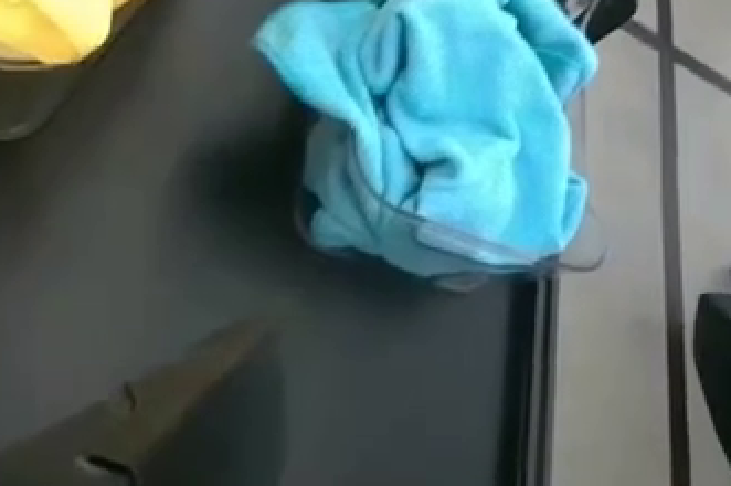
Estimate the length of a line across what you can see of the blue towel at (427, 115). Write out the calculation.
True size ≈ 19.3 cm
Edges: (306, 0), (564, 245)
Size in pixels = √((564 - 306)² + (245 - 0)²) = 356 px
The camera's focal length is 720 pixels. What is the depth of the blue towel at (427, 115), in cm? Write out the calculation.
Depth = focal length · true size / size in pixels = 720 · 19.3 / 356 = 39.0 cm
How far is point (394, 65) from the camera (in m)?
0.364
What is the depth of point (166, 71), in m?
0.418
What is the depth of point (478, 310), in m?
0.485
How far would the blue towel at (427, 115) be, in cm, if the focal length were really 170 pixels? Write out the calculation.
Depth = focal length · true size / size in pixels = 170 · 19.3 / 356 = 9.2 cm
